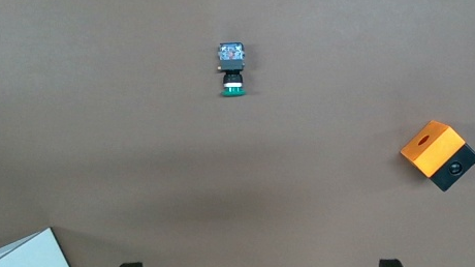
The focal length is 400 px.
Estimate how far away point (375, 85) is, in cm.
62.2
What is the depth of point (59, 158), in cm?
64.5
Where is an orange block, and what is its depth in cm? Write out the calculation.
Pixel: (436, 143)
Edges: (414, 164), (450, 128)
Size in pixels = sqrt((450 - 414)^2 + (164 - 128)^2) = 51 px
True size ≈ 7.0 cm
Distance = focal length * true size / size in pixels = 400 * 7.0 / 51 = 54.9 cm
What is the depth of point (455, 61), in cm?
61.4
